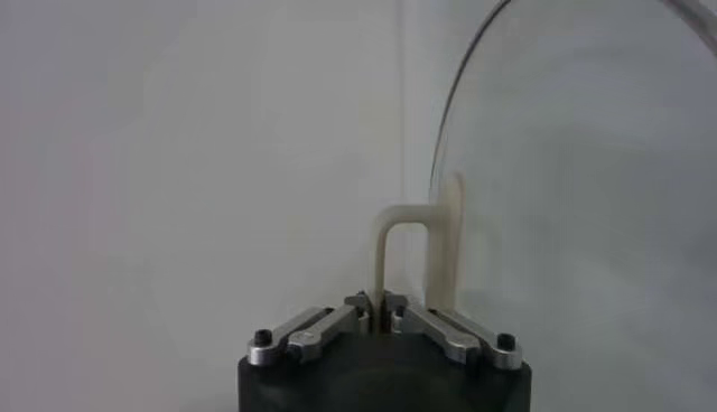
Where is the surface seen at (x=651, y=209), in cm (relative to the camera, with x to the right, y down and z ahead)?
(14.5, 0.1, 18.2)

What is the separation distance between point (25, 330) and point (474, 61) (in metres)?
0.73

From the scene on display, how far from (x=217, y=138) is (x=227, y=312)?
29.0 centimetres

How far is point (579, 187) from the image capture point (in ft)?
0.74

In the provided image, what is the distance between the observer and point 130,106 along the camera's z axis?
0.48 meters

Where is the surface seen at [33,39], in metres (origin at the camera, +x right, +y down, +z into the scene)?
(-0.396, -0.203, 0.443)

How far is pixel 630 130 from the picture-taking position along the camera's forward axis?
0.19 meters

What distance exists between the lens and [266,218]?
1.854ft

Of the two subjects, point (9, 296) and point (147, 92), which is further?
point (9, 296)

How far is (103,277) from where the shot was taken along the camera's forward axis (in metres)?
0.56

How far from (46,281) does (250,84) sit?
424 mm

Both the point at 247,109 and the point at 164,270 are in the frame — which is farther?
the point at 164,270

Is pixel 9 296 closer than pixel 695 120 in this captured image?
No

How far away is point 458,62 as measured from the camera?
0.37 m

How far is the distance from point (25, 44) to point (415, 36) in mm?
481

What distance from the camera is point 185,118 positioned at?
0.50 metres

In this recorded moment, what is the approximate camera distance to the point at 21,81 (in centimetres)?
45.5

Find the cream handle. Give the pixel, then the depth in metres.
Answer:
(406, 253), 0.597 metres
